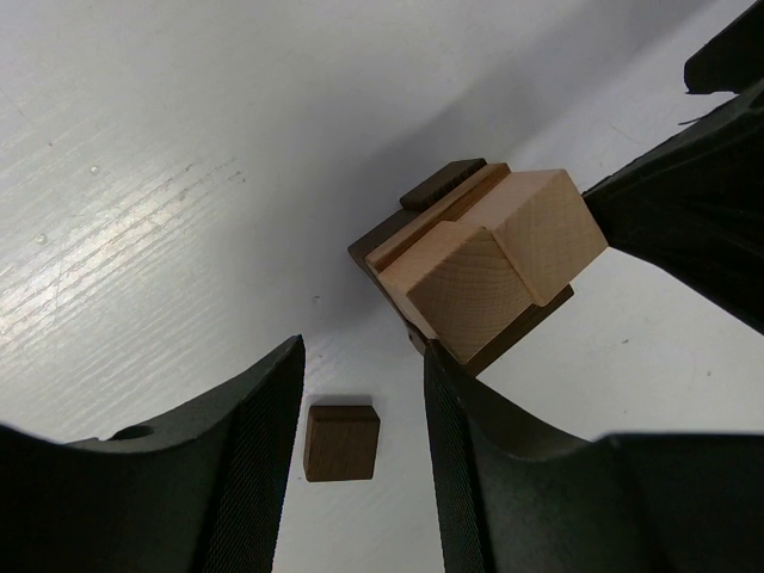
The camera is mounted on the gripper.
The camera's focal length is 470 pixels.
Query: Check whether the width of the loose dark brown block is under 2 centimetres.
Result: no
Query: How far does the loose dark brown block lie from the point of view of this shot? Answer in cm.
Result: about 20 centimetres
